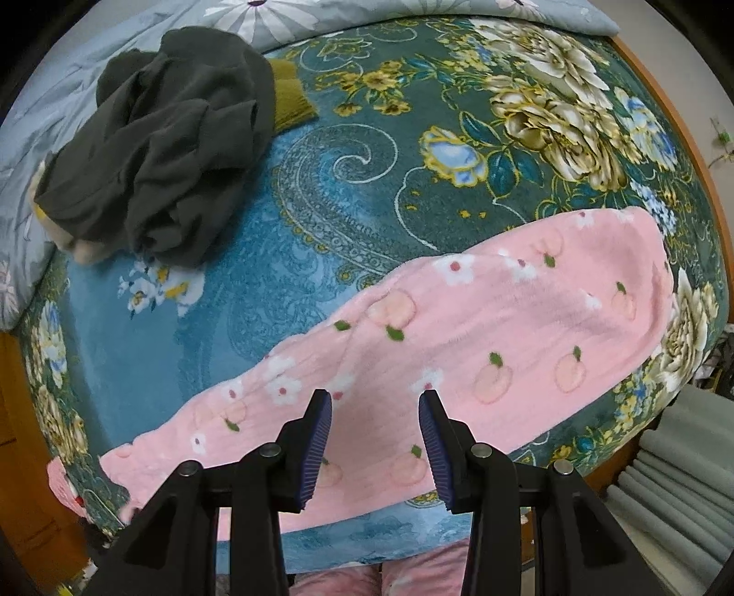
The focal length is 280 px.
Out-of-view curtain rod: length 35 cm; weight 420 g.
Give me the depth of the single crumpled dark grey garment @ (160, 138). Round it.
7 inches.

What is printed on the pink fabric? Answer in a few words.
Peaches and white flowers

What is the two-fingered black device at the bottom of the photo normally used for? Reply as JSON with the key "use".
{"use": "gripping and picking up objects"}

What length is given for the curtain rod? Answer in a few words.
35 cm

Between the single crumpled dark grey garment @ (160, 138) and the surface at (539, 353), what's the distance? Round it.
17 inches.

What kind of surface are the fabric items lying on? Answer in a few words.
A bed with a floral cover

